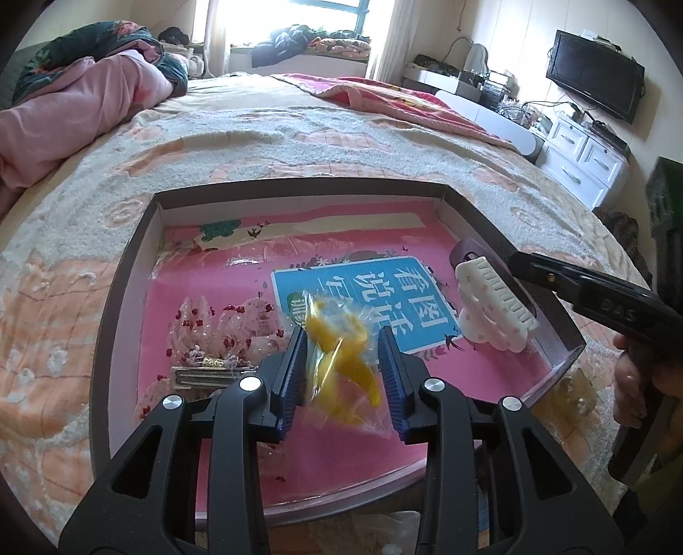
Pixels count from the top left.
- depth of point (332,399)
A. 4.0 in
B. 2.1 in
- A
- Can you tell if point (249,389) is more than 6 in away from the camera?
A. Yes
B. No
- B
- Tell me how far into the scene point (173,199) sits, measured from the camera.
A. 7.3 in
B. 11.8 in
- A
